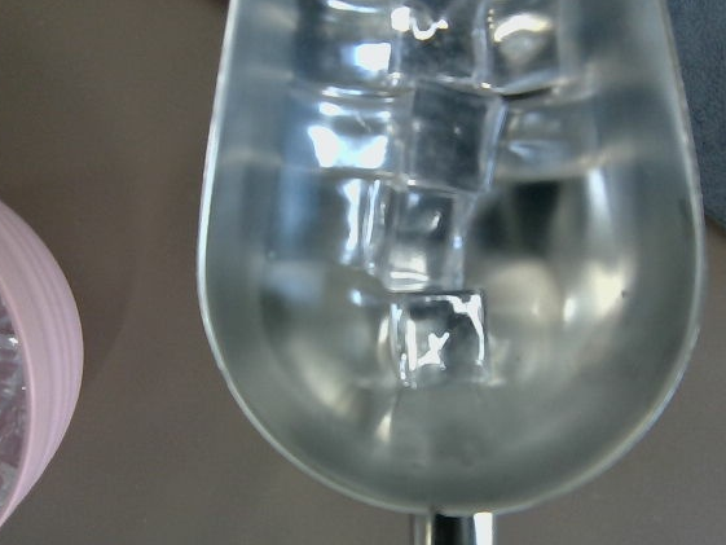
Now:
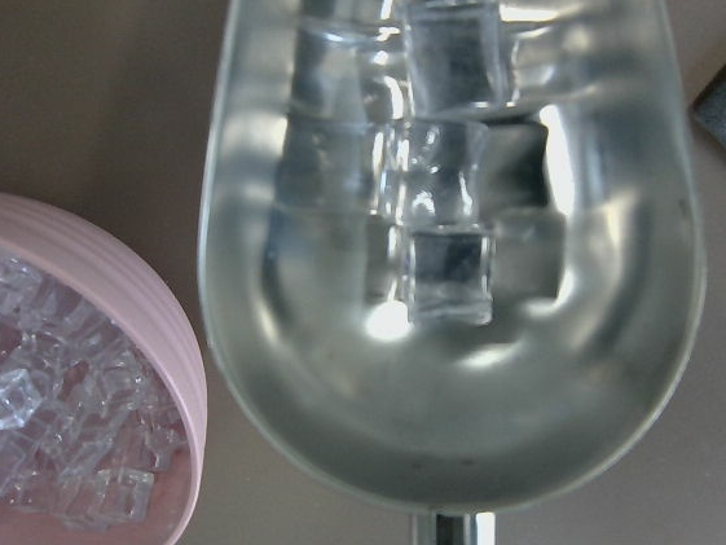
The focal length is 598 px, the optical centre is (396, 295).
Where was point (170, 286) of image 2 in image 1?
[75, 287]
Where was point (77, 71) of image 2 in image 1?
[10, 85]
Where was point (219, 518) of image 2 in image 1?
out of view
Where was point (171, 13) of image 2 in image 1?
[89, 33]
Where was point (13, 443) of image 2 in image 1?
out of view
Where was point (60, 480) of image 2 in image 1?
out of view
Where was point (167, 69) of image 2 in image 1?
[84, 80]
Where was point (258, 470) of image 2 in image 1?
[155, 505]
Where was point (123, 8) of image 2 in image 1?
[52, 31]
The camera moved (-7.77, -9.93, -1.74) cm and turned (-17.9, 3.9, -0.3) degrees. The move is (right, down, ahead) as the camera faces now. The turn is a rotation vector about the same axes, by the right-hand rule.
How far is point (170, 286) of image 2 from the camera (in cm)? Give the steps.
In image 1: (75, 287)
Lens distortion: small
Corrected for the turn = (75, 287) rotated by (17.9, -3.9, 0.3) degrees = (0, 86)
Shift in y = 86 - 286 = -200 px
Pixels from centre = 86 - 295 = -209 px
Depth = (focal length * move down - pixels from centre * move ahead) / shift = (598 * (-9.93) - (-209) * (-1.74)) / (-200) = (-5938.14 - 363.66) / (-200) = -6301.8 / (-200) = 31.5 cm
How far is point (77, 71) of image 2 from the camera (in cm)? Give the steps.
In image 1: (10, 85)
Lens distortion: small
Corrected for the turn = (10, 85) rotated by (17.9, -3.9, 0.3) degrees = (-132, -183)
Shift in y = -183 - 71 = -254 px
Pixels from centre = -183 - 295 = -478 px
Depth = (focal length * move down - pixels from centre * move ahead) / shift = (598 * (-9.93) - (-478) * (-1.74)) / (-254) = (-5938.14 - 831.72) / (-254) = -6769.86 / (-254) = 26.7 cm
